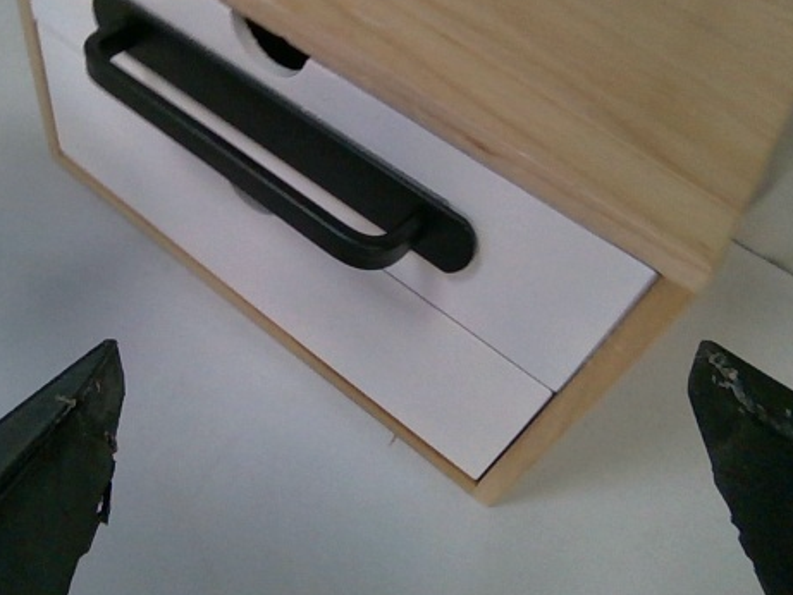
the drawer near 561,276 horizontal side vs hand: right
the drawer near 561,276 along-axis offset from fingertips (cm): 11.6
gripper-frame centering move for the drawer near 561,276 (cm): 6.9 to the right; 6.9 down
